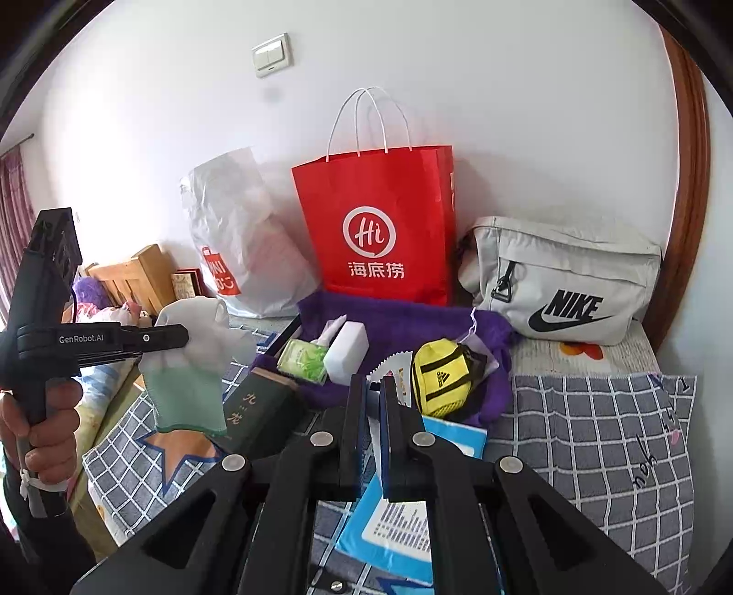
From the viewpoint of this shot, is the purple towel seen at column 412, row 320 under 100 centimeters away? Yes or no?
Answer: yes
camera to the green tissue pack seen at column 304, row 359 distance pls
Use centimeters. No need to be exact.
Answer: The camera is separated from the green tissue pack seen at column 304, row 359 by 39 centimeters.
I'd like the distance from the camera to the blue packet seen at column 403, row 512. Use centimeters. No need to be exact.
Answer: Measured from the camera, the blue packet seen at column 403, row 512 is 19 centimeters away.
